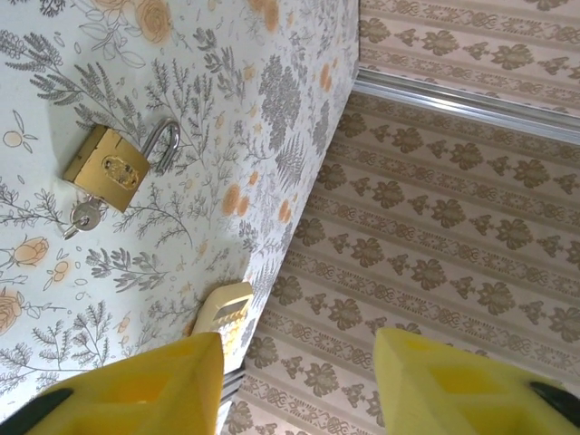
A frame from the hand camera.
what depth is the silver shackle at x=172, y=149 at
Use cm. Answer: 28.0 cm
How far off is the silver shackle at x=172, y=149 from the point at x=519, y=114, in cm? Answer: 78.8 cm
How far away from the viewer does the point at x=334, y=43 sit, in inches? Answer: 23.2 in
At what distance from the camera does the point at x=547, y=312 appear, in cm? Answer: 68.7 cm
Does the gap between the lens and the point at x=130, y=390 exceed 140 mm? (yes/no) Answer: No
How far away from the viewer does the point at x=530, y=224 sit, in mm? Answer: 734 mm
